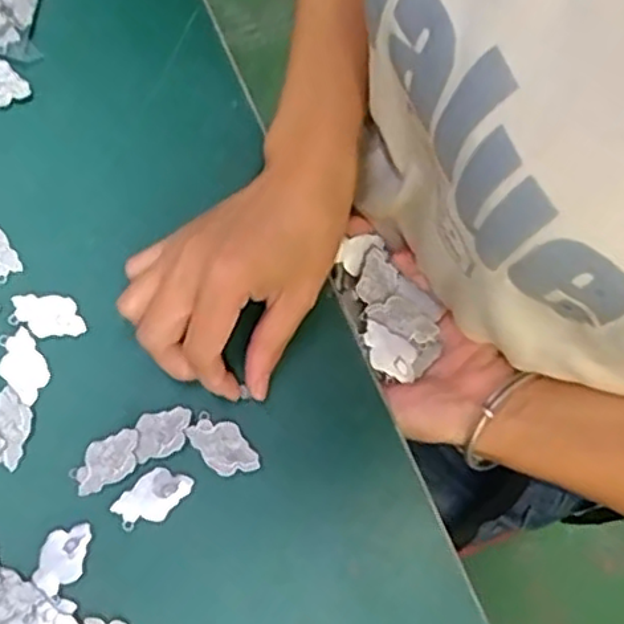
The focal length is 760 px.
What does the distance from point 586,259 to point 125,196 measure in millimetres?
265

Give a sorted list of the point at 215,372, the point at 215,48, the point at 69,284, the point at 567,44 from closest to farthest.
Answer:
the point at 567,44 → the point at 215,372 → the point at 69,284 → the point at 215,48

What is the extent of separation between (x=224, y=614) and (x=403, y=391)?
0.144 m

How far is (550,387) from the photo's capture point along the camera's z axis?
1.292 ft

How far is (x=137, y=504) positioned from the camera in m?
0.361

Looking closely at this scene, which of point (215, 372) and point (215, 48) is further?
point (215, 48)

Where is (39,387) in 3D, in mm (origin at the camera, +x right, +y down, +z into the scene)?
(-137, 38, 378)

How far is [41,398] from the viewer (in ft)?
1.236

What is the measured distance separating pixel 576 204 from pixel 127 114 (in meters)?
0.285

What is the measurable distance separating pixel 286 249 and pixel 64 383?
134 millimetres

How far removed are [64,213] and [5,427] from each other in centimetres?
11.8

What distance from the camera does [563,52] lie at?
21.6cm

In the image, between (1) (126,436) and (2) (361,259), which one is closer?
(1) (126,436)

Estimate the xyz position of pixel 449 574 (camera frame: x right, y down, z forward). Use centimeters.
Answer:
(6.7, 12.7, 36.5)

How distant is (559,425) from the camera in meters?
0.386

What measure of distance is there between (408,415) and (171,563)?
0.142 meters

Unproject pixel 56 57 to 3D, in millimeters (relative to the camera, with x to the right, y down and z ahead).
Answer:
(-143, -141, 432)

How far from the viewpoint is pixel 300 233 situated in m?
0.350

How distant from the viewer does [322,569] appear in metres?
0.365

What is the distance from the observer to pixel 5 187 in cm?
40.9

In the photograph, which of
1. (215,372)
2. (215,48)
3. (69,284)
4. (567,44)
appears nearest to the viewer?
(567,44)

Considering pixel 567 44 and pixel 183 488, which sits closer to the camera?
pixel 567 44

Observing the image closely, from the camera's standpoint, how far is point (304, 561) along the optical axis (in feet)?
1.198
